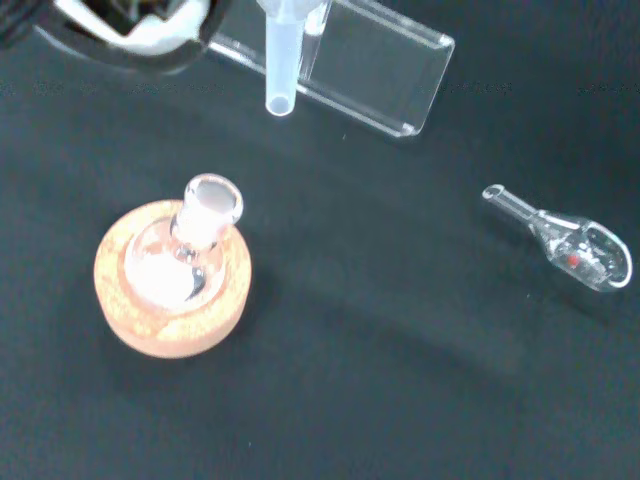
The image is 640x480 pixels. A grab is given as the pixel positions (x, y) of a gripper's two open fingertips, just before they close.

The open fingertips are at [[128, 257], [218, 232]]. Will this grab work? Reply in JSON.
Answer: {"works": false, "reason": "finger_hits_object"}

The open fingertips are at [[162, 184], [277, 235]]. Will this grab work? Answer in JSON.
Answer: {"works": true}

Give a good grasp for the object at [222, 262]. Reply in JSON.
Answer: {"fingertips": [[73, 272], [264, 219]]}

